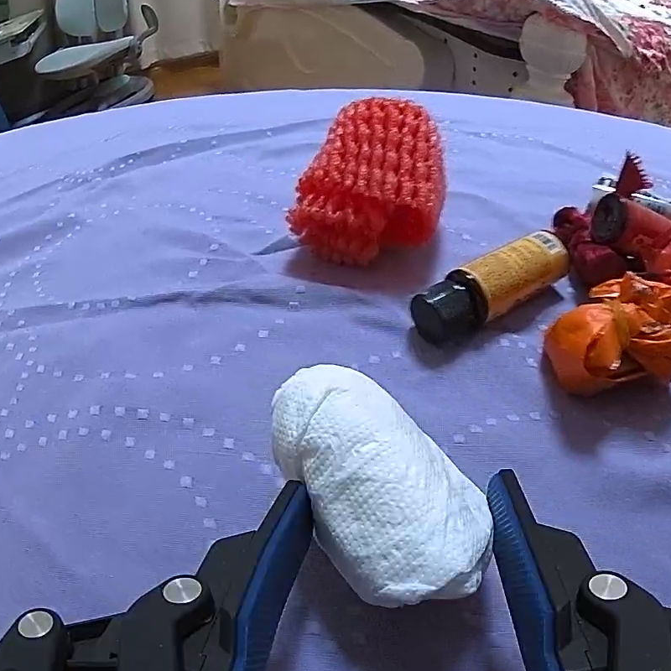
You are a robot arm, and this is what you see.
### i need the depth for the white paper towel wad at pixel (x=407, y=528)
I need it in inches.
~3.9 inches

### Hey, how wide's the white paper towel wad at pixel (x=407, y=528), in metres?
~0.034 metres

